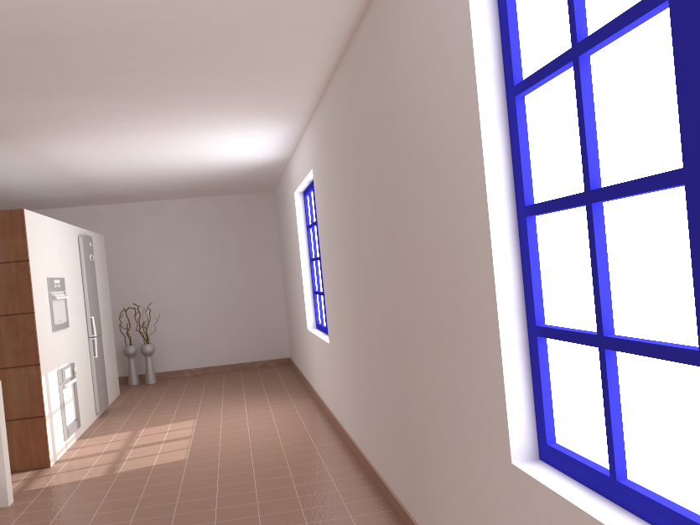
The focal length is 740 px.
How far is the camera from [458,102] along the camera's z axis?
7.56ft

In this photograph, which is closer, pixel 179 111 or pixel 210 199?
pixel 179 111

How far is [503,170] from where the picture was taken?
2.14 metres

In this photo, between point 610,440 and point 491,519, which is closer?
point 610,440

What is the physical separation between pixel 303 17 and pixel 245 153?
3.74 meters

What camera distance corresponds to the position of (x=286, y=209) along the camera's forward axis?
29.3 ft

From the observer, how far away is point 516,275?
214cm

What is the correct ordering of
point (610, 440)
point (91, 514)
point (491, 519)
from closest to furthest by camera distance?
point (610, 440)
point (491, 519)
point (91, 514)

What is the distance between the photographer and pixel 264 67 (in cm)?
428

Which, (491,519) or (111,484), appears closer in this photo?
(491,519)

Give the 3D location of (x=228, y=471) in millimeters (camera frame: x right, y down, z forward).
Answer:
(-833, 1433, 5063)

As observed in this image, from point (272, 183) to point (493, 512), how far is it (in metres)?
7.74

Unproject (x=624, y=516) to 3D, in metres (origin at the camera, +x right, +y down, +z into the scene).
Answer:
(0.61, 0.56, 1.63)

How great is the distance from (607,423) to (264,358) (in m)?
9.16

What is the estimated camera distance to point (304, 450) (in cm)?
545

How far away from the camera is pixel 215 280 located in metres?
10.6

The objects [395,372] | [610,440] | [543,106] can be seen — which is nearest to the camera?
[610,440]

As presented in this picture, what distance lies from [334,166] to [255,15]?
1609 millimetres

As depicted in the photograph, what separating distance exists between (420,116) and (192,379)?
798 cm

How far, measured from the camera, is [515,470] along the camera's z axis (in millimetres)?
2104

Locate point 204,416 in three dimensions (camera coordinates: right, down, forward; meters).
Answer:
(-1.42, 1.50, 7.23)

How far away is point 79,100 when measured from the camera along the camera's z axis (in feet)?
15.1

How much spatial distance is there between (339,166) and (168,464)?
2.55 m
